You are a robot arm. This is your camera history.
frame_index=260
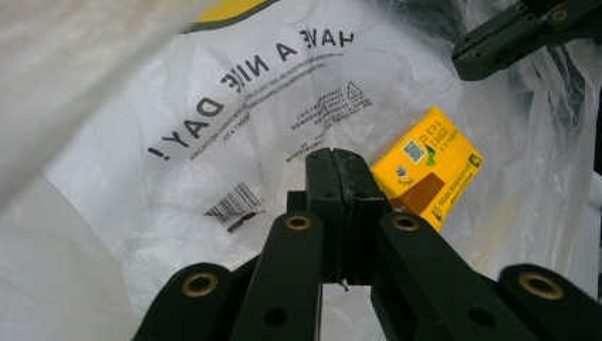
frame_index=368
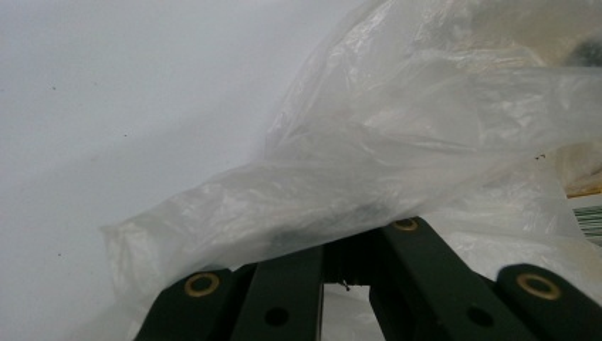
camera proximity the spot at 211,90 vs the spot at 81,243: the spot at 81,243
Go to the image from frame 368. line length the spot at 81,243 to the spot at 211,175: 4.1 cm
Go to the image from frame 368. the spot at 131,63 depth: 10.5 cm
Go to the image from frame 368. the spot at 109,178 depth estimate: 9.4 cm
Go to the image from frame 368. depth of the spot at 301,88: 10.2 cm
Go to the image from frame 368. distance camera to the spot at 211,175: 9.7 cm
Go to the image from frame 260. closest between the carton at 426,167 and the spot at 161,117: the carton at 426,167
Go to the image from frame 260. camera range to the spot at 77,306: 16.9 cm
